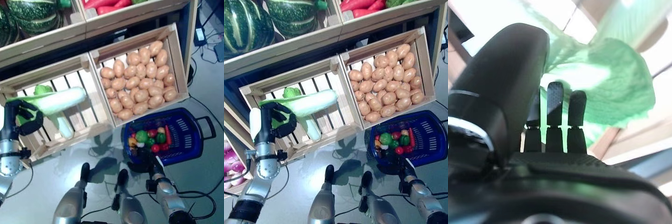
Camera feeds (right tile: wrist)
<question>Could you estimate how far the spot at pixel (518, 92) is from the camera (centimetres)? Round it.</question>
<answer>6 cm.</answer>
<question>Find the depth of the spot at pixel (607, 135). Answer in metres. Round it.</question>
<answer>0.37 m.</answer>
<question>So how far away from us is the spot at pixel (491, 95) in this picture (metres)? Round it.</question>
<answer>0.05 m.</answer>
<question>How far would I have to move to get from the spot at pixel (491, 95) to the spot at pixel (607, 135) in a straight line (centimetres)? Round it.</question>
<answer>35 cm.</answer>
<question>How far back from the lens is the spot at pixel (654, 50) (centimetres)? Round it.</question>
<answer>28 cm.</answer>
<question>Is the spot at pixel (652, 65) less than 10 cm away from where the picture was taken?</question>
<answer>No.</answer>
